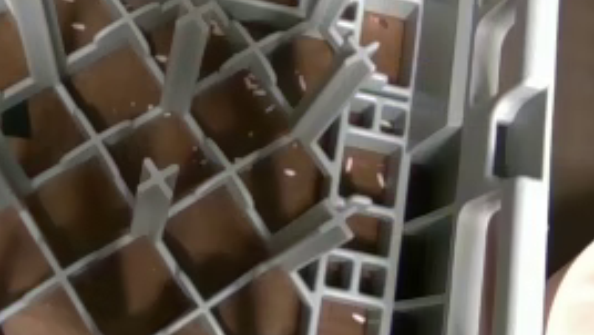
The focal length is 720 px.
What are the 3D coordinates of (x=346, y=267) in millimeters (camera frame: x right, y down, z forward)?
(19, 40, 297)

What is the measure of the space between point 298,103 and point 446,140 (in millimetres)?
66

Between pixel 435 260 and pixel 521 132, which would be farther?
pixel 435 260

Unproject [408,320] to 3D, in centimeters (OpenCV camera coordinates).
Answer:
(4.1, 5.8, 28.5)

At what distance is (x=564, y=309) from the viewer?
0.842 ft

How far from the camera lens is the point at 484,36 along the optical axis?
0.274 m

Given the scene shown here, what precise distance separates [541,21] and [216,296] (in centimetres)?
14.9

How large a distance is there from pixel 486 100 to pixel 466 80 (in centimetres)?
2.3

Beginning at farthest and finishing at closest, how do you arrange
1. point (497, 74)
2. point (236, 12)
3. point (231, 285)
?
point (236, 12), point (231, 285), point (497, 74)

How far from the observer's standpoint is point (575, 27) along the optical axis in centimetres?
35.8

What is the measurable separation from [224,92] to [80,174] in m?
0.070

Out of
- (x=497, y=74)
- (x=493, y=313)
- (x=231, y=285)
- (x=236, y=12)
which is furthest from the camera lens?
(x=236, y=12)

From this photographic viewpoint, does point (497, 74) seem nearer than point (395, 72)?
Yes

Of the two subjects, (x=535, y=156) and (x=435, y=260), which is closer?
(x=535, y=156)

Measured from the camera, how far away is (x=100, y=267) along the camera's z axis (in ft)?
0.907

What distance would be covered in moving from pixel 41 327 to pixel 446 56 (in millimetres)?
190

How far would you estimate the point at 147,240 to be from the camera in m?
0.282

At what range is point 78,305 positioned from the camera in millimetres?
269

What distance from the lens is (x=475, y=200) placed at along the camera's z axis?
0.249 m

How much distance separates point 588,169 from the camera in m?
0.339

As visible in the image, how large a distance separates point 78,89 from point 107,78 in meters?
0.013

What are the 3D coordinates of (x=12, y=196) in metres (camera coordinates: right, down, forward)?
(-0.108, 0.011, 0.262)

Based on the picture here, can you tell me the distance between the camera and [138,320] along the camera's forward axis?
10.83 inches
